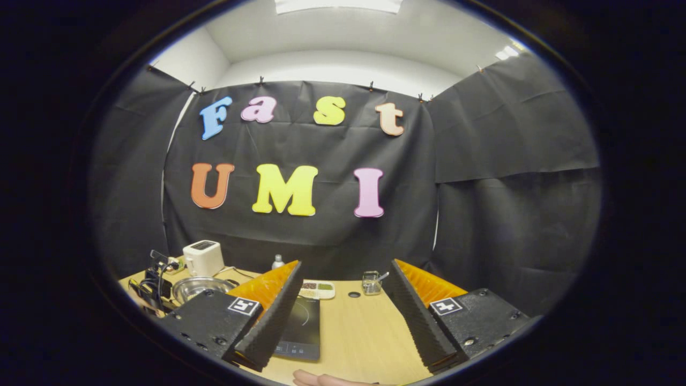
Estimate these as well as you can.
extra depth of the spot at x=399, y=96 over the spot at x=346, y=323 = 0.660 metres
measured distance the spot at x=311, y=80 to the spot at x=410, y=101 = 0.801 metres
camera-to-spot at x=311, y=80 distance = 1.036 metres
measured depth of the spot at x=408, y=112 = 1.054 metres
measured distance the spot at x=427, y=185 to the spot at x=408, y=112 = 0.627 metres
